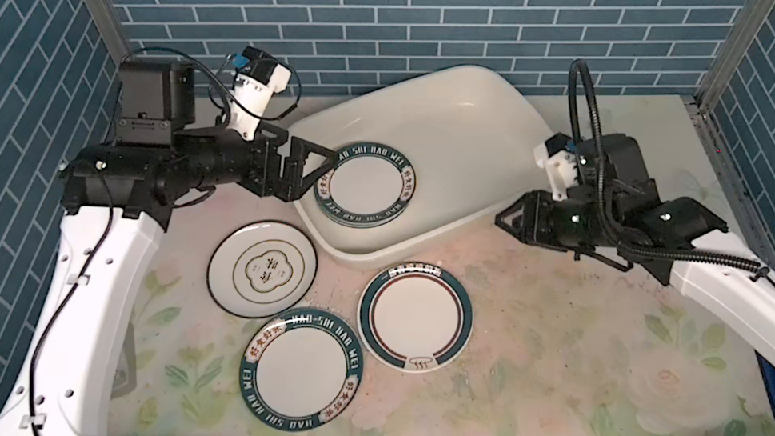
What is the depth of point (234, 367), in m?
0.88
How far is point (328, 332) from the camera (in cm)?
90.8
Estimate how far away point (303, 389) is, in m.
0.85
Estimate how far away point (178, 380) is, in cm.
86.8
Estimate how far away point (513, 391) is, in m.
0.86
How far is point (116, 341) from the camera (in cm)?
44.8
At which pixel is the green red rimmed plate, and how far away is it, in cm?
(413, 316), 92.6 cm
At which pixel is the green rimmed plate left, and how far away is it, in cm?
(301, 368), 86.7 cm
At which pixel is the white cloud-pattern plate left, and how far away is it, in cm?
(257, 270), 97.5 cm
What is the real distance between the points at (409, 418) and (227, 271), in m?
0.38
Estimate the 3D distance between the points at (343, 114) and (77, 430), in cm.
77.2
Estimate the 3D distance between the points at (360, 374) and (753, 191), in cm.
82.1
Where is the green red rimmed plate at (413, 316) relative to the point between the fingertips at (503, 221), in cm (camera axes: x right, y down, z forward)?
-12.2, 16.3, 11.3
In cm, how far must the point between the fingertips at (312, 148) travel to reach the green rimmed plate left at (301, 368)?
36.4
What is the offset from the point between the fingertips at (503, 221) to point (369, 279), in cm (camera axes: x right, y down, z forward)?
-19.4, 11.2, 14.4
